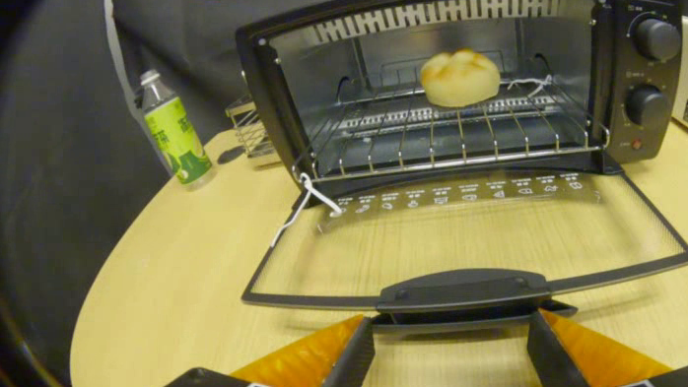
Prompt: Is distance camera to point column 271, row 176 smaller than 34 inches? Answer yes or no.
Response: yes

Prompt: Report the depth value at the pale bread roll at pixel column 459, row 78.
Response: approx. 21.4 centimeters

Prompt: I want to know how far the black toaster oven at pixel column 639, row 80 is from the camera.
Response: approx. 13.5 centimeters

